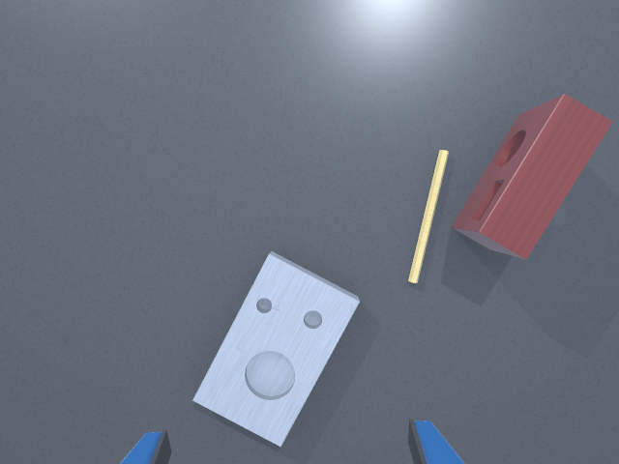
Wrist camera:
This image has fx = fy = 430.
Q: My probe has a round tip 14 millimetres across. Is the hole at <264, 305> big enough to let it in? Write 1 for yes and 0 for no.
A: 0
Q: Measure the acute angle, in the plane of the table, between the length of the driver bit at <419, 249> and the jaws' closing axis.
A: Approx. 75°.
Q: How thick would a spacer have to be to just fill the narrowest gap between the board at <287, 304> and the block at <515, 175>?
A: Approx. 72 millimetres.
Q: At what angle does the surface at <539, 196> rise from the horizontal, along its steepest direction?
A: Approx. 0°.
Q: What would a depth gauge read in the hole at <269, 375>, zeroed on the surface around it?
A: Approx. 5 millimetres.
